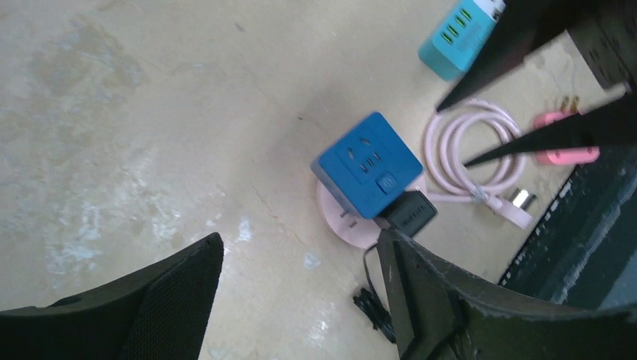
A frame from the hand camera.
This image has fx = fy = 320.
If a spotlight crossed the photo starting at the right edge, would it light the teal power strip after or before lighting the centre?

before

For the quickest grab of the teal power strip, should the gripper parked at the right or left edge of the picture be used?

right

